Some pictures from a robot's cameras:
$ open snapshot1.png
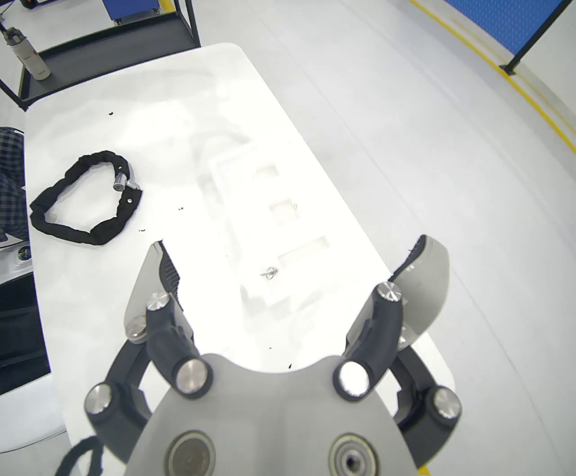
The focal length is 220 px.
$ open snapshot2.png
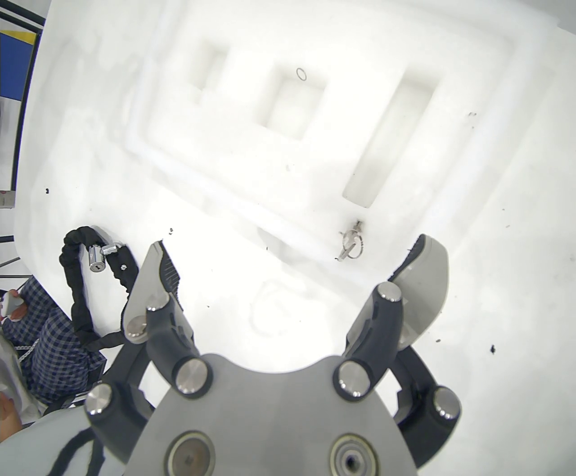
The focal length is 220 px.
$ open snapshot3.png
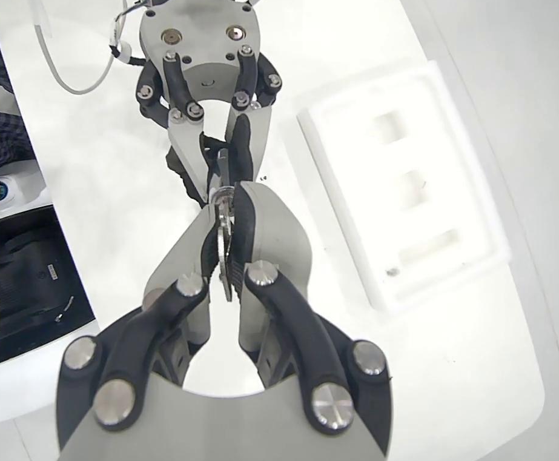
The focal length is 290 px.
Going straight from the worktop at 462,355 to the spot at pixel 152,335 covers 0.539m.
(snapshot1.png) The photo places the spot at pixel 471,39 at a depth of 1.853m.
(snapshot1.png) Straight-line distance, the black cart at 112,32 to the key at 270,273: 1.352m.
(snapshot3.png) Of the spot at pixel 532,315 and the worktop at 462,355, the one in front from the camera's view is the worktop at 462,355.
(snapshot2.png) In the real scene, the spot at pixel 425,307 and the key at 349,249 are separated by 0.082m, point to point.
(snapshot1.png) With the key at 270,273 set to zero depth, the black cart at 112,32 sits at 0.532m.
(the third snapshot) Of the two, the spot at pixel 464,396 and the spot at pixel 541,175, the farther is the spot at pixel 541,175.
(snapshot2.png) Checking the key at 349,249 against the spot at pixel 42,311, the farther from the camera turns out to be the spot at pixel 42,311.
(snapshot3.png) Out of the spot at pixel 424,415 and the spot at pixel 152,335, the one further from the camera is the spot at pixel 424,415.
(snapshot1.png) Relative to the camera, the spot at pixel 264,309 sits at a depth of 0.371m.
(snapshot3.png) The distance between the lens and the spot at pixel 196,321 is 0.086m.
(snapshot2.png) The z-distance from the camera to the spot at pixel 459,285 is 0.168m.
